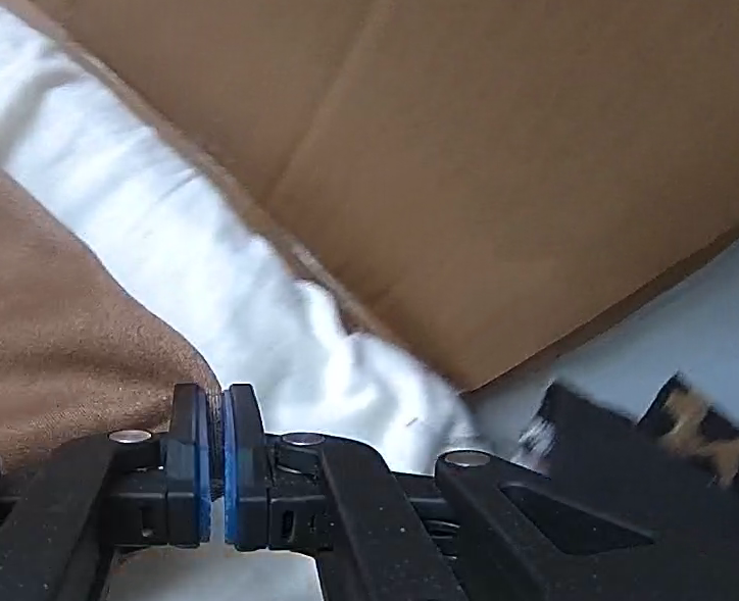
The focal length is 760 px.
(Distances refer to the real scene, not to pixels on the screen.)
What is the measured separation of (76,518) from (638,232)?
0.172 m

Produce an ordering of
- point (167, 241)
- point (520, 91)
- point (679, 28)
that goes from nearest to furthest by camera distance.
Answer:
1. point (679, 28)
2. point (520, 91)
3. point (167, 241)

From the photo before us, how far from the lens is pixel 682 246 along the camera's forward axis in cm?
19.7

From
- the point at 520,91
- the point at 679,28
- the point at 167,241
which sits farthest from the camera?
the point at 167,241

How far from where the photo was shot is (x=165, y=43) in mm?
260

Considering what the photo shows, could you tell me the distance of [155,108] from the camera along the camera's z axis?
285mm

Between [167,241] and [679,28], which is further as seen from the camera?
[167,241]

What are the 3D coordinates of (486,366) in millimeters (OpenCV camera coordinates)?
(43, 24, 274)

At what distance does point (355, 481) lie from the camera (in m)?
0.088

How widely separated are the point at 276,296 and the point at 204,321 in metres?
0.028

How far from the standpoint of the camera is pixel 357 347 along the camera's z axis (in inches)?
10.34

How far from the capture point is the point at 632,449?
19.6 cm

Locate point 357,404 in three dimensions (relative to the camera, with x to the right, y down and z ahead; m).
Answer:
(-0.003, 0.034, 0.248)

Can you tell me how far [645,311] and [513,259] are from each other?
47 millimetres

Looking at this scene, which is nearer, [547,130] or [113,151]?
[547,130]

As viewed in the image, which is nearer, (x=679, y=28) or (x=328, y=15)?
(x=679, y=28)

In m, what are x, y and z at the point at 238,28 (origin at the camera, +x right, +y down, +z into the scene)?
(-0.041, -0.089, 0.236)

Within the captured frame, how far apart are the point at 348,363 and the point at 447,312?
40 millimetres

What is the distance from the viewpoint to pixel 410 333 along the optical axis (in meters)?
0.284

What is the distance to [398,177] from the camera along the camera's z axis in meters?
0.241

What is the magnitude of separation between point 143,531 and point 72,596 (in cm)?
2.5

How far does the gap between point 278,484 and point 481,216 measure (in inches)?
5.94

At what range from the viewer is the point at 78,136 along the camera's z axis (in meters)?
0.247
